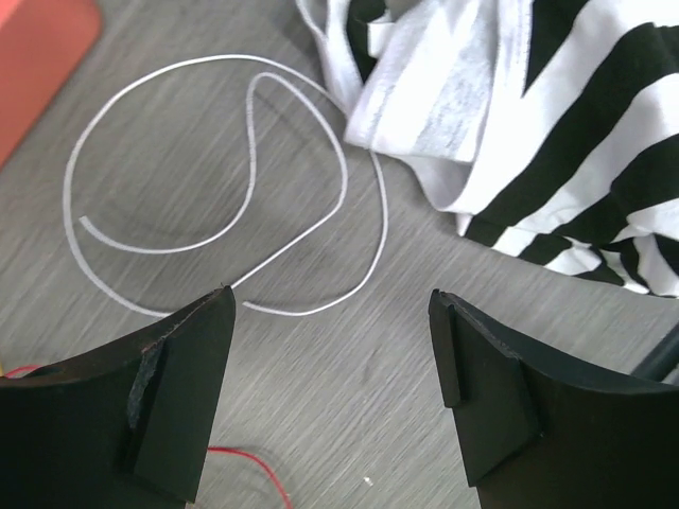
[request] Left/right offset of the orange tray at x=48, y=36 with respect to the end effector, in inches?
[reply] left 4.9 inches
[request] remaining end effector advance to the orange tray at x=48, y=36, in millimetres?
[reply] 104 millimetres
